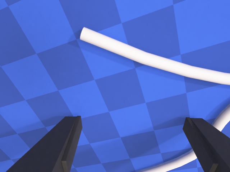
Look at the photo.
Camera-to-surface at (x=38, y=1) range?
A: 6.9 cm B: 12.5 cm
A
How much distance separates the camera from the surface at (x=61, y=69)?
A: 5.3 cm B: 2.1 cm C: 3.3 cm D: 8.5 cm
D
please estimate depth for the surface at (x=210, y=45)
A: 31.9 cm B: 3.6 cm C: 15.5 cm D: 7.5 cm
D
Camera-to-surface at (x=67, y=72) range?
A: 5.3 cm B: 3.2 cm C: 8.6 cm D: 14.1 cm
C
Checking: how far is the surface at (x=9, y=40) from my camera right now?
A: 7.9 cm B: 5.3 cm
A
